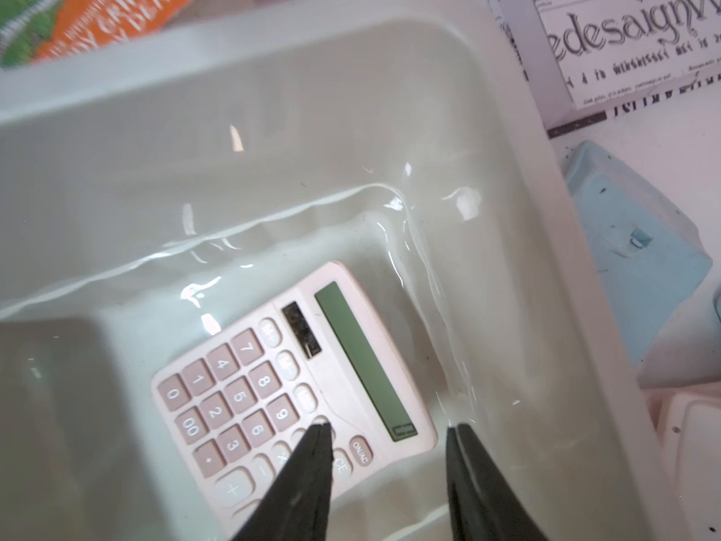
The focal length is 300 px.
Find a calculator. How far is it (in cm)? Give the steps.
Location: (306, 363)
Endpoints: (185, 463), (396, 346)
Size in the image = sqrt((396 - 185)^2 + (463 - 346)^2) = 241 px
Actual size ≈ 14.1 cm
Depth = focal length * actual size / size in the image = 300 * 14.1 / 241 = 17.6 cm
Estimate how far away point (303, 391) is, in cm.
18.0
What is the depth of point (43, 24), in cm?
15.7
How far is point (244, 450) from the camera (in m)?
0.18
